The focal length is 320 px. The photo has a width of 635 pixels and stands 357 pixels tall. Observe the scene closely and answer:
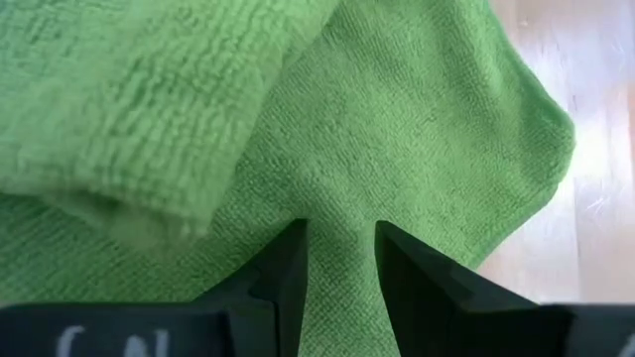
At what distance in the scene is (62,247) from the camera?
0.081 metres

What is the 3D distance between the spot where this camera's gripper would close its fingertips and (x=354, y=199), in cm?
1.4

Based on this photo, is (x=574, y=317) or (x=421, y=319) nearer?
(x=574, y=317)

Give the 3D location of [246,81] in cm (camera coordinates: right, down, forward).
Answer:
(-1.8, -2.4, 7.8)

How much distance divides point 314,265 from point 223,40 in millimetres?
74

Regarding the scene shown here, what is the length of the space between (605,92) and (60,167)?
0.300 meters

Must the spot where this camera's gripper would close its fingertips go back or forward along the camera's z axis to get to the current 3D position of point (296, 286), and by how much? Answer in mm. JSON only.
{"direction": "back", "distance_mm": 31}

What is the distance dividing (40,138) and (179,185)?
1.11 inches

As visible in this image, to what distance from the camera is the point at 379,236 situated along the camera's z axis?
102 millimetres

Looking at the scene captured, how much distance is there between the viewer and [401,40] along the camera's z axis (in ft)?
0.422

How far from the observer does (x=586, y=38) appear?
0.212 m

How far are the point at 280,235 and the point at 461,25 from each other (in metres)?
0.120

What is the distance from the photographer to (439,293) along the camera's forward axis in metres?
0.065

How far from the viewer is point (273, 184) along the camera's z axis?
105 millimetres

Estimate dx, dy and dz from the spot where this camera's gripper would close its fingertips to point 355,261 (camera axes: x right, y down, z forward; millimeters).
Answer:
(3, 11, 8)

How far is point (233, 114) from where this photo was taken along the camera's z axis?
0.076 meters

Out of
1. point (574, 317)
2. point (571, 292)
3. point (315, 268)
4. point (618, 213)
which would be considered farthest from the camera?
point (618, 213)

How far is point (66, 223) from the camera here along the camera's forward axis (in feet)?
0.267

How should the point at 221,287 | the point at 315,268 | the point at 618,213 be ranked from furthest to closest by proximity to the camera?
1. the point at 618,213
2. the point at 315,268
3. the point at 221,287

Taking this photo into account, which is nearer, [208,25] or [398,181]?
[208,25]

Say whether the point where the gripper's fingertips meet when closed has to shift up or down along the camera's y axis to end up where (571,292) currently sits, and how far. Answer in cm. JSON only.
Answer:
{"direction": "down", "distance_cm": 4.8}

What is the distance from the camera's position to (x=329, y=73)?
4.55 inches

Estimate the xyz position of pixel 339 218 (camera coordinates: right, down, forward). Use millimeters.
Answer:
(7, 14, 114)

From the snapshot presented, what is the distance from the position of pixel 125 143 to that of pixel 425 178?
0.355ft

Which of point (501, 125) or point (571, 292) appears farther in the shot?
point (571, 292)

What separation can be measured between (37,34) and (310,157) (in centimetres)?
7.6

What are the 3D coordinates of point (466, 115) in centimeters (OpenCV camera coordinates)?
(6.7, -2.9, 14.5)
